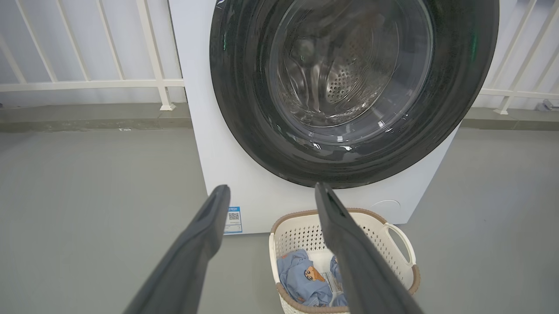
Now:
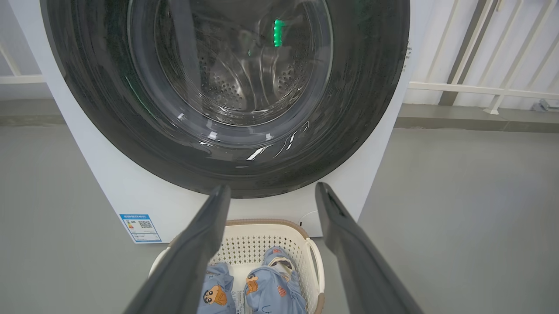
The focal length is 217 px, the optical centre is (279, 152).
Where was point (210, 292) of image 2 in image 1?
[308, 271]
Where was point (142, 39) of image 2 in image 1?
[274, 53]
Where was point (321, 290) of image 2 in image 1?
[413, 262]
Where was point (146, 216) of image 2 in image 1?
[238, 208]
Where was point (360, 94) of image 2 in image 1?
[447, 100]
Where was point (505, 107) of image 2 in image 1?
[512, 107]
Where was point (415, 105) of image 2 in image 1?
hidden
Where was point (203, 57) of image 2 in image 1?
[310, 68]
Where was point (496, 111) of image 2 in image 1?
[505, 112]
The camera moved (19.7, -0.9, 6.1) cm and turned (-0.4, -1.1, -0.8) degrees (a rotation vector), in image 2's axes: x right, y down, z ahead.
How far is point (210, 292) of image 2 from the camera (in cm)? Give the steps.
Match in image 1: (308, 271)
Lens distortion: small
Without the rotation = (308, 271) rotated by (0.4, 1.1, 0.8) degrees = (310, 270)
Parallax in x = 310 - 210 = 100 px
Pixels from centre = 310 - 279 = 31 px
Depth = (focal length * move right - pixels from centre * move ahead) / parallax = (217 * 19.7 - 31 * 6.1) / 100 = (4274.9 - 189.1) / 100 = 4085.8 / 100 = 40.9 cm
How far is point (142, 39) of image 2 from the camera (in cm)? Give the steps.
Match in image 1: (274, 53)
Lens distortion: small
Without the rotation = (274, 53) rotated by (0.4, 1.1, 0.8) degrees = (280, 51)
Parallax in x = 280 - 142 = 138 px
Pixels from centre = 280 - 279 = 1 px
Depth = (focal length * move right - pixels from centre * move ahead) / parallax = (217 * 19.7 - 1 * 6.1) / 138 = (4274.9 - 6.1) / 138 = 4268.8 / 138 = 30.9 cm
